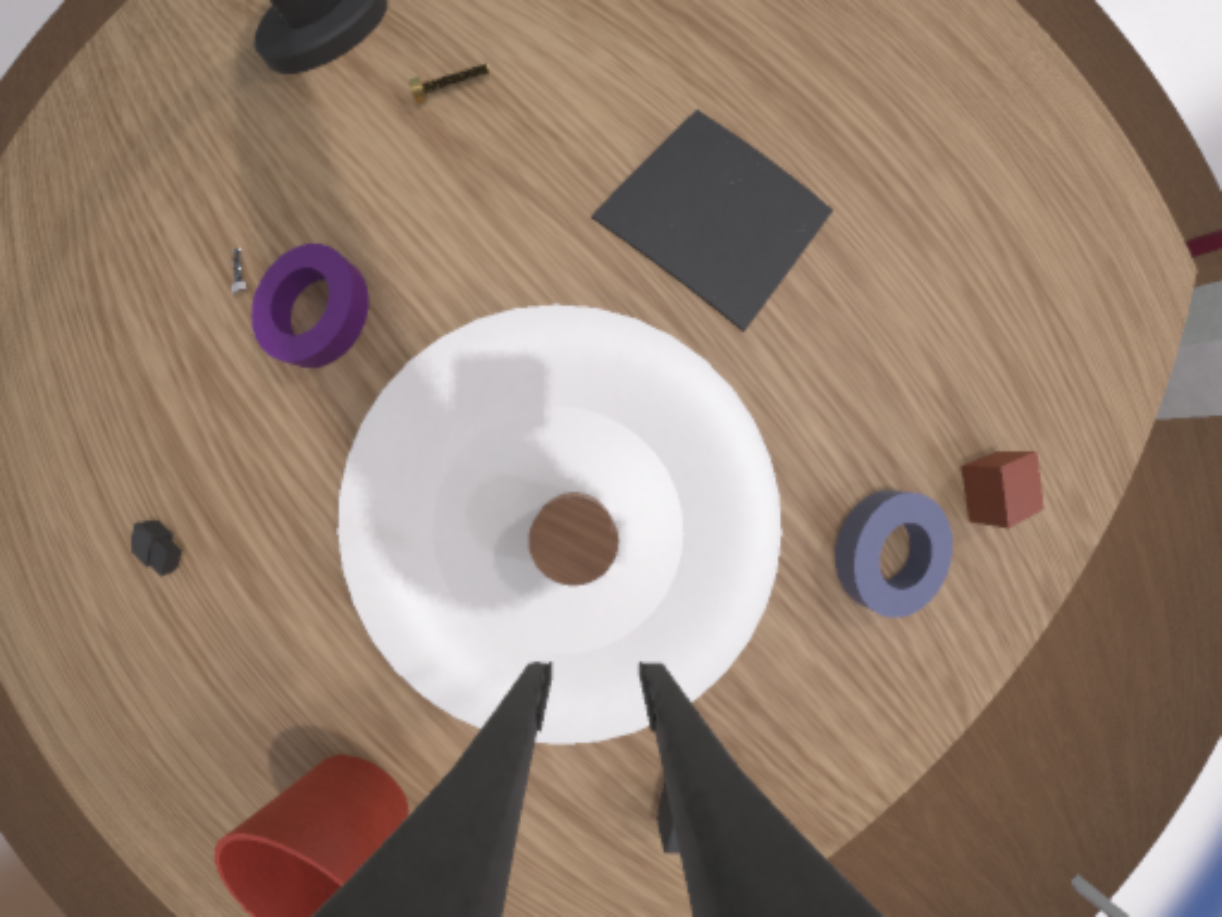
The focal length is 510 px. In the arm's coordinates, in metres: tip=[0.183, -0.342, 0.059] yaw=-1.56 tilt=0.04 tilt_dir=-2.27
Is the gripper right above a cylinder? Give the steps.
Cylinder: pixel (574, 538)
Going straight down, the gripper lands at: (589, 587)
Offset right in the image ≈ -0.006 m
Offset up in the image ≈ 0.025 m
Image right, in the arm's axes = (cos(yaw), sin(yaw)) = (cos(-1.56), sin(-1.56)) = (0.011, -1.000)
Image up, in the arm's axes = (-sin(yaw), cos(yaw)) = (1.000, 0.011)
Move = offset right × image right + offset up × image up = -0.006 × (0.011, -1.000) + 0.025 × (1.000, 0.011) = (0.025, 0.006) m
Target = tip + move = (0.183, -0.342) + (0.025, 0.006) = (0.208, -0.336) m
Distance to move = √(0.025² + 0.006²) = 0.026 m
Lined up (within 0.02 m)? 0.026 ≥ 0.02, so no
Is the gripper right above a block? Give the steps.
Block: pixel (1003, 488)
Going straight down, the gripper lands at: (589, 587)
Offset right in the image ≈ 0.199 m
Offset up in the image ≈ 0.041 m
Image right, in the arm's axes = (cos(yaw), sin(yaw)) = (cos(-1.56), sin(-1.56)) = (0.011, -1.000)
Image up, in the arm's axes = (-sin(yaw), cos(yaw)) = (1.000, 0.011)
Move = offset right × image right + offset up × image up = 0.199 × (0.011, -1.000) + 0.041 × (1.000, 0.011) = (0.043, -0.199) m
Target = tip + move = (0.183, -0.342) + (0.043, -0.199) = (0.226, -0.541) m
Distance to move = √(0.043² + (-0.199)²) = 0.204 m
Lined up (within 0.02 m)? 0.204 ≥ 0.02, so no
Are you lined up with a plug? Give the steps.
Plug: pixel (156, 548)
Going straight down, the gripper lands at: (589, 587)
Offset right in the image ≈ -0.227 m
Offset up in the image ≈ 0.007 m
Image right, in the arm's axes = (cos(yaw), sin(yaw)) = (cos(-1.56), sin(-1.56)) = (0.011, -1.000)
Image up, in the arm's axes = (-sin(yaw), cos(yaw)) = (1.000, 0.011)
Move = offset right × image right + offset up × image up = -0.227 × (0.011, -1.000) + 0.007 × (1.000, 0.011) = (0.005, 0.227) m
Target = tip + move = (0.183, -0.342) + (0.005, 0.227) = (0.188, -0.115) m
Distance to move = √(0.005² + 0.227²) = 0.227 m
Lined up (within 0.02 m)? 0.227 ≥ 0.02, so no
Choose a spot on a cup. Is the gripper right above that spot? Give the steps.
Cup: pixel (313, 829)
Going straight down, the gripper lands at: (589, 587)
Offset right in the image ≈ -0.113 m
Offset up in the image ≈ -0.093 m
Image right, in the arm's axes = (cos(yaw), sin(yaw)) = (cos(-1.56), sin(-1.56)) = (0.011, -1.000)
Image up, in the arm's axes = (-sin(yaw), cos(yaw)) = (1.000, 0.011)
Move = offset right × image right + offset up × image up = -0.113 × (0.011, -1.000) + (-0.093) × (1.000, 0.011) = (-0.094, 0.112) m
Target = tip + move = (0.183, -0.342) + (-0.094, 0.112) = (0.089, -0.230) m
Distance to move = √((-0.094)² + 0.112²) = 0.146 m
Lined up (within 0.02 m)? 0.146 ≥ 0.02, so no
